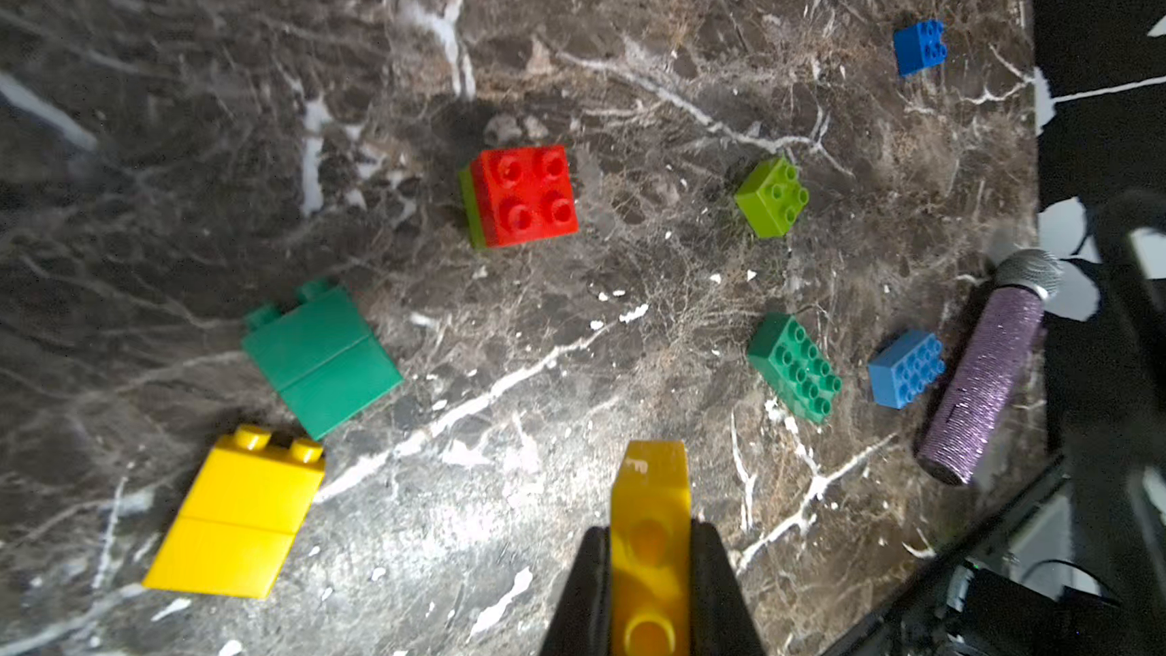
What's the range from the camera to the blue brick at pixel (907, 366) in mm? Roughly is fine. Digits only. 342
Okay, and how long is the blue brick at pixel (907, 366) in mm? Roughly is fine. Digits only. 68
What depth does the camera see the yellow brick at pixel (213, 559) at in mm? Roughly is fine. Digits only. 139
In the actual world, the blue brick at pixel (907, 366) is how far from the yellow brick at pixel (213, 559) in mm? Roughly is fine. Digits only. 388
